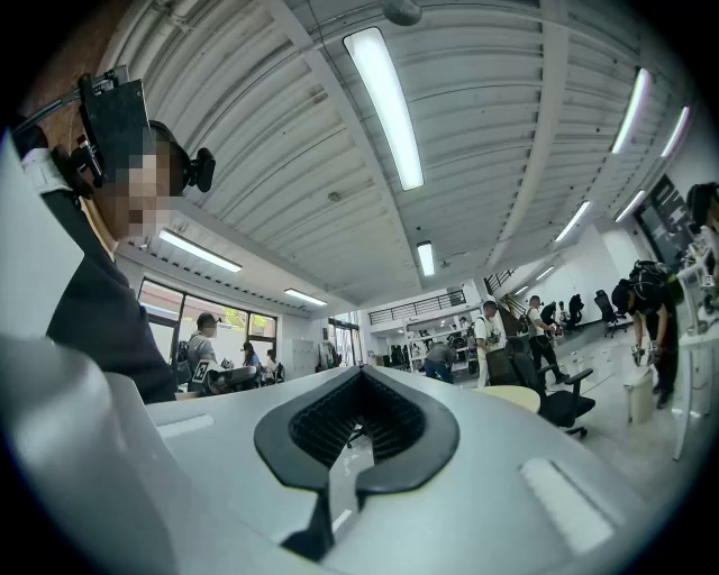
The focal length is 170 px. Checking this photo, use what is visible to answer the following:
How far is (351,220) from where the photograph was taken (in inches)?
82.84

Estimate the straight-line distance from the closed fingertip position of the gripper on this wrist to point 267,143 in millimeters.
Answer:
1749

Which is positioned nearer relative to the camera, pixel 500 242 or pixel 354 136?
pixel 354 136

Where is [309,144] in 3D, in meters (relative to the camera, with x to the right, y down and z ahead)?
(-0.440, -1.188, 1.158)

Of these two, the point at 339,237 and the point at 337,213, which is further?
the point at 339,237

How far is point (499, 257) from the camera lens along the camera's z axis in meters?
3.174

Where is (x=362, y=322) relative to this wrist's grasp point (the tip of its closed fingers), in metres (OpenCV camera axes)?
(0.046, 1.494, 6.492)

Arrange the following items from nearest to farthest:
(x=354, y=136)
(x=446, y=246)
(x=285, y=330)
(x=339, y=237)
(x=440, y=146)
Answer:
(x=354, y=136) < (x=440, y=146) < (x=339, y=237) < (x=446, y=246) < (x=285, y=330)

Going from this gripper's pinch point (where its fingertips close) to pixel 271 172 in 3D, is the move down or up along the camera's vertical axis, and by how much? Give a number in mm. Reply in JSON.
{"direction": "up", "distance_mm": 1116}

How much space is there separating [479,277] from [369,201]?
3673 millimetres

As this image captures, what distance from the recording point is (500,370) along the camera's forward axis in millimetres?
1587

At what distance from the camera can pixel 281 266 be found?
257.9 centimetres

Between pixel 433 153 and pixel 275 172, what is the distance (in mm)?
1525

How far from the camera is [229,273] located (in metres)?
2.783

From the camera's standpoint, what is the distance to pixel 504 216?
219.0 cm

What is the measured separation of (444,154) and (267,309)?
5.000m

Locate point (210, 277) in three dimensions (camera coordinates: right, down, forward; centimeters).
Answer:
(-311.1, -12.6, 280.4)

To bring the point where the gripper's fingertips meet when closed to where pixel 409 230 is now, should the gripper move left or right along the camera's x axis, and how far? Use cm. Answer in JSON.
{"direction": "right", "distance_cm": 73.3}

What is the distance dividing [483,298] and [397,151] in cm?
397.1

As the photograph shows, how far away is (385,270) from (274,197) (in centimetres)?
250.9

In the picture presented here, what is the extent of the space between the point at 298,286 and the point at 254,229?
198.6cm

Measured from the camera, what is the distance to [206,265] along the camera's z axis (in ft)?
7.935

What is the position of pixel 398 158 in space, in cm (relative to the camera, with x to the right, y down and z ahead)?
(27.1, -92.0, 105.9)

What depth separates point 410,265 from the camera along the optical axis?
306.9 centimetres

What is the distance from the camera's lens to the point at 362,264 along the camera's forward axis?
3191mm

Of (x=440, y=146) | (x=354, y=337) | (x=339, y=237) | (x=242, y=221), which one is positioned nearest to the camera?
(x=440, y=146)

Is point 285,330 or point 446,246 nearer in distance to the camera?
point 446,246
